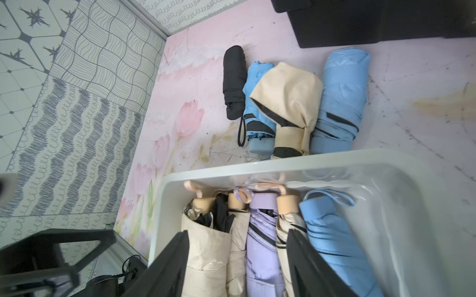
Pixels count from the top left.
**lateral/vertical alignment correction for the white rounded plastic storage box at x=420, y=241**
14.0 centimeters to the right, 3.0 centimeters down

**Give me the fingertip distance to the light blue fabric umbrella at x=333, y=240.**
16.6 centimeters

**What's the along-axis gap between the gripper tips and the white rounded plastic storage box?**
2.1 centimeters

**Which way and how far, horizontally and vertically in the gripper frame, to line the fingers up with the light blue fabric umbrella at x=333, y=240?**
11.6 centimeters to the right, 9.7 centimeters down

